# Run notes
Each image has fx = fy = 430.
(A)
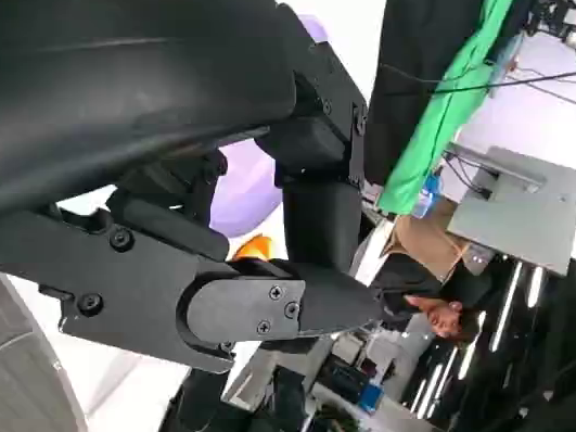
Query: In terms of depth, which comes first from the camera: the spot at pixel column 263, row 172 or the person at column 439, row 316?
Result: the spot at pixel column 263, row 172
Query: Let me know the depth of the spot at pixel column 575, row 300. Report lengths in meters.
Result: 3.96m
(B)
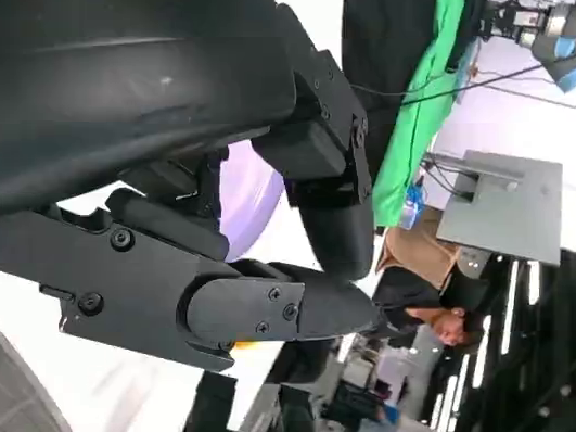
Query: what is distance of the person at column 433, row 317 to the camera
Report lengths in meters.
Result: 1.97m
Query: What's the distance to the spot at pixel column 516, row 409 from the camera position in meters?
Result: 4.39m
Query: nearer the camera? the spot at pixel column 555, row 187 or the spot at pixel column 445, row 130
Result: the spot at pixel column 555, row 187
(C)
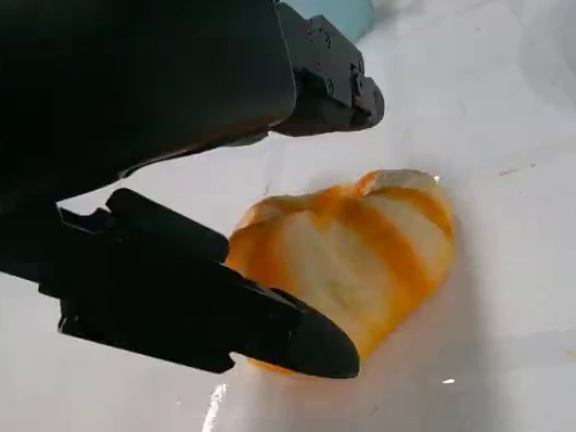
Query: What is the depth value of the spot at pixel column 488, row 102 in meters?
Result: 0.24m
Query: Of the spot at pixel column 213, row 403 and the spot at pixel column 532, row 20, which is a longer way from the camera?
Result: the spot at pixel column 532, row 20
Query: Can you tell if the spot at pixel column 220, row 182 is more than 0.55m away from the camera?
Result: no
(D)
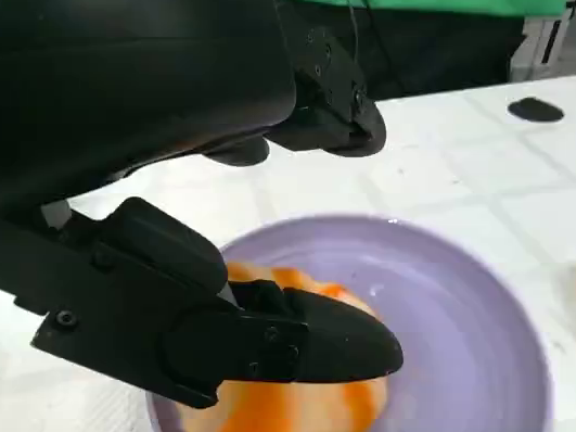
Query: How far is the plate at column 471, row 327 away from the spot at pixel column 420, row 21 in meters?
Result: 0.55m
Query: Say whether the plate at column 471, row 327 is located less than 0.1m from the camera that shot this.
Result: no
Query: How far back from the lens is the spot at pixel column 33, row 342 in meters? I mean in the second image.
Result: 0.24m
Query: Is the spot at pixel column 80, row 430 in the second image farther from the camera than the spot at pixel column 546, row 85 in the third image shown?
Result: yes
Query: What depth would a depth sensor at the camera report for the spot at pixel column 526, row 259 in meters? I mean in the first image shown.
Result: 1.19m
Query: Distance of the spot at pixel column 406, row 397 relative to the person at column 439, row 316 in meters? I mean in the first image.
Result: 4.33m
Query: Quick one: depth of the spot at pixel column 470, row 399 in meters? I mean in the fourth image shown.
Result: 0.21m
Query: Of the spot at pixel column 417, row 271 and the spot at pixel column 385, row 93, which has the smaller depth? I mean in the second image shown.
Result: the spot at pixel column 385, row 93
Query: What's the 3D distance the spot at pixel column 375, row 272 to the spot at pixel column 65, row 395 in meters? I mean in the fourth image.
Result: 0.20m
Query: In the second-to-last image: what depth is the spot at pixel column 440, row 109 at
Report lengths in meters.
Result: 0.25m
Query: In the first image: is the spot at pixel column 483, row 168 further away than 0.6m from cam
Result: yes
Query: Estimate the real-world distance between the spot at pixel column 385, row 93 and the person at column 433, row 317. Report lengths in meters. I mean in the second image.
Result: 1.44m
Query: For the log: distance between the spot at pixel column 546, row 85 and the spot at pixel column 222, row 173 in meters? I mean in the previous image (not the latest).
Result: 0.22m
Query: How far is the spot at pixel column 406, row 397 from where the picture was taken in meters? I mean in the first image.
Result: 5.66m
